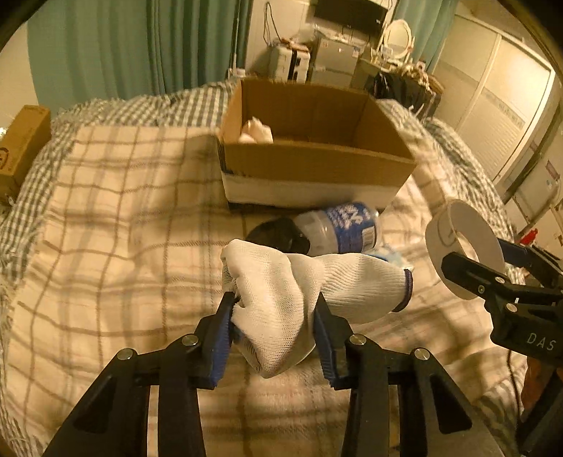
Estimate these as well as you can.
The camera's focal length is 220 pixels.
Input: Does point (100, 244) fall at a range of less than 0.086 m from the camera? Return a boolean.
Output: False
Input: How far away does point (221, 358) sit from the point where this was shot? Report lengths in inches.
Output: Estimated at 2.7 in.
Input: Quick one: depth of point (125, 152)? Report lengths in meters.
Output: Estimated at 0.283 m.
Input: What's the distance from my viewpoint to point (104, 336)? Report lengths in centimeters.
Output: Estimated at 15.7 cm.
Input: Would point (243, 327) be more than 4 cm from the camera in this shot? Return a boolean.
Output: True
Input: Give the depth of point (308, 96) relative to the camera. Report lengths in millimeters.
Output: Maybe 313 mm.
